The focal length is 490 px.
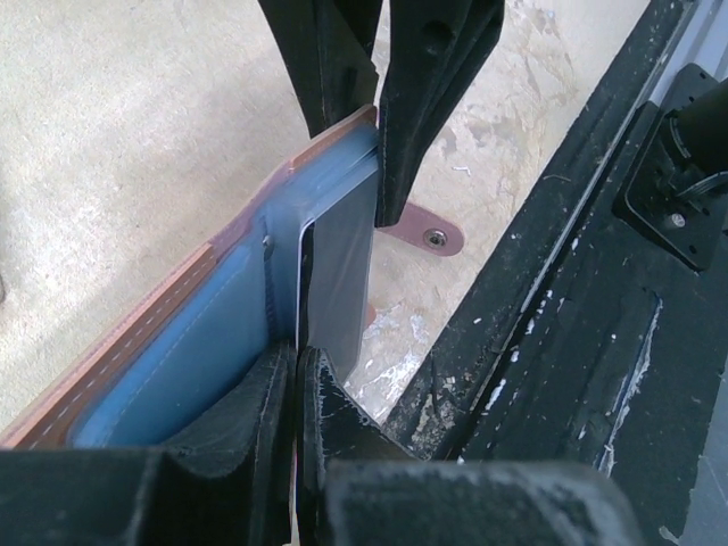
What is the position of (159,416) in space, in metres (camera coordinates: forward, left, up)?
(0.093, 0.040, -0.028)

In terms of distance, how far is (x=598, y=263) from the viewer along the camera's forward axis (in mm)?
299

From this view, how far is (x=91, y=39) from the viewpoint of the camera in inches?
8.91

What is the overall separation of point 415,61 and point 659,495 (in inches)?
9.34

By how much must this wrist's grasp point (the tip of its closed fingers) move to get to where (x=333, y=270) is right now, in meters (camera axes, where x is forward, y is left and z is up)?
(0.004, -0.010, 0.026)

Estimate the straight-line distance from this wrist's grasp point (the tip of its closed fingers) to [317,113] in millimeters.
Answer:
76

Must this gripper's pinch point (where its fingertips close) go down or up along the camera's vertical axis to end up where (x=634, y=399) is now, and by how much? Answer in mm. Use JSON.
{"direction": "down", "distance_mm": 41}

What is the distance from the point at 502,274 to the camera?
0.894ft

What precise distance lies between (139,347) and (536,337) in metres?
0.215

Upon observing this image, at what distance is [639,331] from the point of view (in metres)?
0.287

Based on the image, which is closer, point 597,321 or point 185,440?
point 185,440

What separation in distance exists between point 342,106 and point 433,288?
119 mm

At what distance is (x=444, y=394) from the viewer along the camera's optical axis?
0.762 ft

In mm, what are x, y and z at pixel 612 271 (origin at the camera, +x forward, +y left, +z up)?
(301, -146, 1)

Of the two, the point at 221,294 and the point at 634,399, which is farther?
the point at 634,399

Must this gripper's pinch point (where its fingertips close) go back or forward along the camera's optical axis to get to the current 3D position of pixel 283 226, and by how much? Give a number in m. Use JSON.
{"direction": "back", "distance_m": 0.025}

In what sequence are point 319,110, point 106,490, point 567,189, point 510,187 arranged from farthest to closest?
point 567,189, point 510,187, point 319,110, point 106,490

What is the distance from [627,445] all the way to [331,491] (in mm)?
265

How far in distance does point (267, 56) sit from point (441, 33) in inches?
6.60

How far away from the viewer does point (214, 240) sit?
0.105m

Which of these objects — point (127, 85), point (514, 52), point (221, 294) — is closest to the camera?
point (221, 294)

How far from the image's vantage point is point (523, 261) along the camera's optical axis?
0.927ft

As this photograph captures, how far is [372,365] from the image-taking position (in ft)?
0.723

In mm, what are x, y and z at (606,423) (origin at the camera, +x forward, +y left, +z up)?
(252, -120, -75)

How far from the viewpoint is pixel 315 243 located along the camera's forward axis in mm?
132

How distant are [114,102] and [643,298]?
12.02 inches
